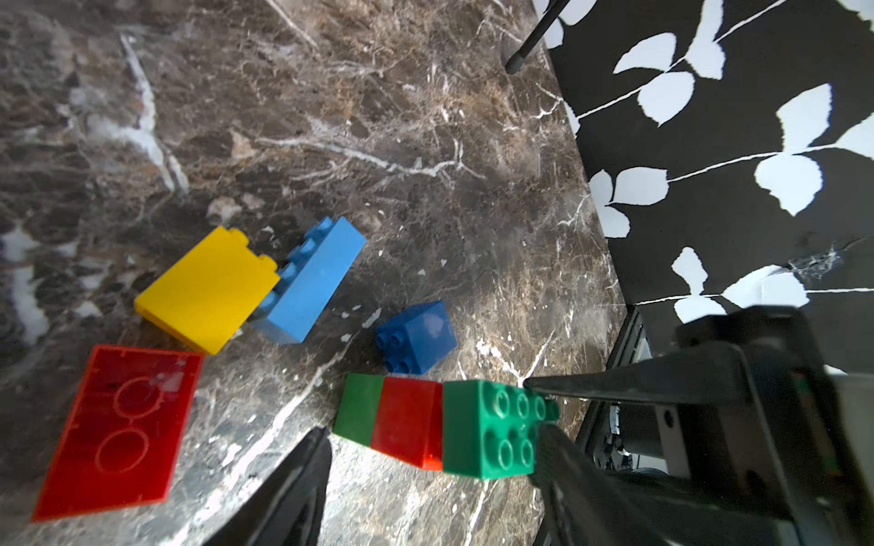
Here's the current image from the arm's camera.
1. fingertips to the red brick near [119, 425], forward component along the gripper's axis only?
The red brick near [119, 425]: 0.010 m.
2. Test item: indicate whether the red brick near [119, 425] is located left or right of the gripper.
Left, no doubt.
